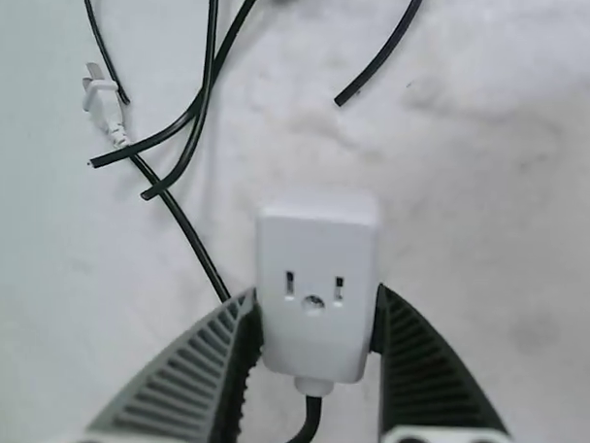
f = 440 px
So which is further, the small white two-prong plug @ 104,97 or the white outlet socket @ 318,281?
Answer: the small white two-prong plug
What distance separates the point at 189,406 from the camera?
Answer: ~3.3 in
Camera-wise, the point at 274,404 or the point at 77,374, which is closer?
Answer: the point at 274,404
